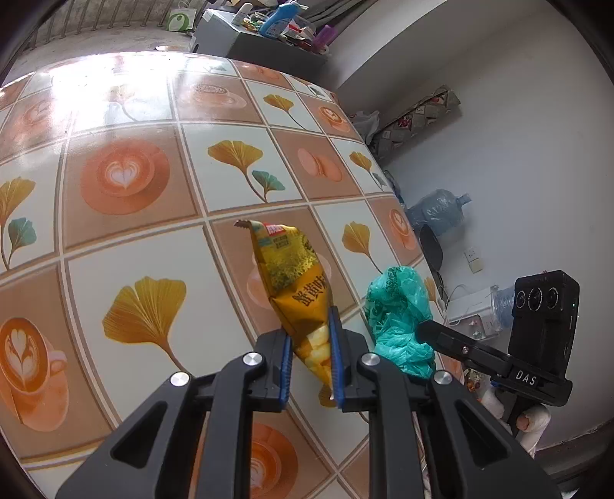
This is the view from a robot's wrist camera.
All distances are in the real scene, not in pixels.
Q1. Tell me how far it is between point (190, 311) and point (333, 58).
A1. 139.1 cm

Q2. Tell me how far it is between point (252, 172) and point (397, 120).
A2. 147.6 cm

Q3. Tell me how far it is between point (373, 243) and point (475, 262).
A3. 153.1 cm

Q4. Find the depth of point (397, 120).
A4. 124.4 cm

Q5. Is it point (252, 172) or point (475, 262) that's closer to the camera?
A5. Point (252, 172)

Q6. Point (394, 152) or point (373, 243): which one is nearer the camera?
A6. Point (373, 243)

